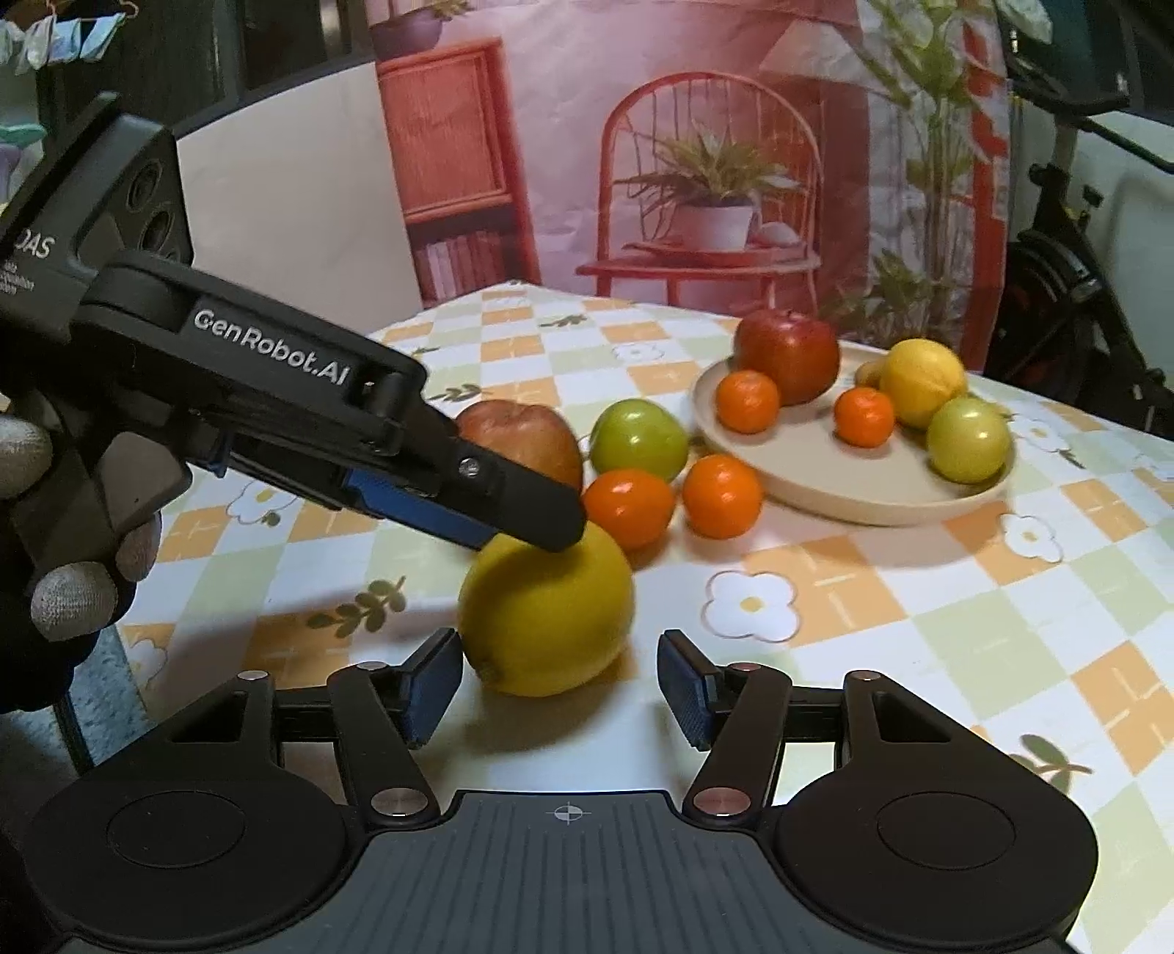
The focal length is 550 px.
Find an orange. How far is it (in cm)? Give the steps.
Pixel: (719, 492)
Edges: (722, 455), (722, 539)
Size in pixels = 539 − 455 = 84 px
Real size ≈ 3.6 cm
Depth = focal length × real size ÷ size in pixels = 550 × 3.6 ÷ 84 = 23.6 cm
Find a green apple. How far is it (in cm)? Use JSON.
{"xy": [968, 439], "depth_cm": 22.4}
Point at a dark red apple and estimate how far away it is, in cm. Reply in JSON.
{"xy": [792, 349], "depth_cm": 29.0}
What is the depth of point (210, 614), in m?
0.23
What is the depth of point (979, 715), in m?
0.14
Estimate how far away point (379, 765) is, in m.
0.06
